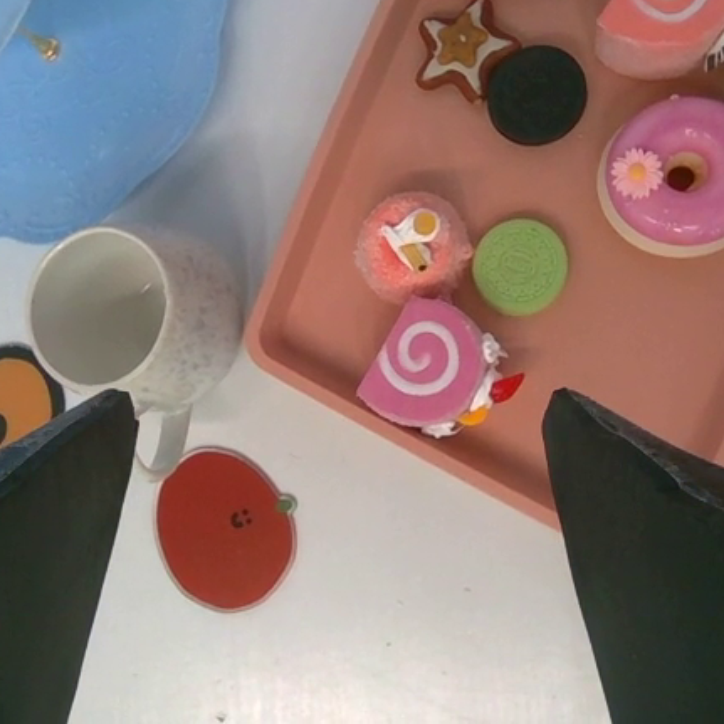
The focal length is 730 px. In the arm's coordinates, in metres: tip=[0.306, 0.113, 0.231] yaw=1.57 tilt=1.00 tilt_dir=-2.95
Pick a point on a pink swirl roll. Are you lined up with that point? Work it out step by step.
Pink swirl roll: at (422, 362)
Going straight down, the gripper lands at: (458, 388)
Error right in the picture ≈ -0.016 m
Error up in the picture ≈ 0.012 m
Picture right, in the arm's axes = (cos(yaw), sin(yaw)) = (cos(1.57), sin(1.57)) = (0.001, 1.000)
Picture up, in the arm's axes = (-sin(yaw), cos(yaw)) = (-1.000, 0.001)
Move = error right × picture right + error up × picture up = -0.016 × (0.001, 1.000) + 0.012 × (-1.000, 0.001) = (-0.012, -0.016) m
Goal = tip + move = (0.306, 0.113) + (-0.012, -0.016) = (0.294, 0.097) m
Distance to move = √((-0.012)² + (-0.016)²) = 0.02000 m
Lined up (within 0.02 m)? 0.02000 ≥ 0.02, so no
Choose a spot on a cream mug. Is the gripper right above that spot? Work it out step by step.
Cream mug: at (108, 313)
Going straight down, the gripper lands at: (458, 388)
Error right in the picture ≈ -0.178 m
Error up in the picture ≈ 0.038 m
Picture right, in the arm's axes = (cos(yaw), sin(yaw)) = (cos(1.57), sin(1.57)) = (0.001, 1.000)
Picture up, in the arm's axes = (-sin(yaw), cos(yaw)) = (-1.000, 0.001)
Move = error right × picture right + error up × picture up = -0.178 × (0.001, 1.000) + 0.038 × (-1.000, 0.001) = (-0.038, -0.178) m
Goal = tip + move = (0.306, 0.113) + (-0.038, -0.178) = (0.268, -0.065) m
Distance to move = √((-0.038)² + (-0.178)²) = 0.182 m
Lined up (within 0.02 m)? 0.182 ≥ 0.02, so no
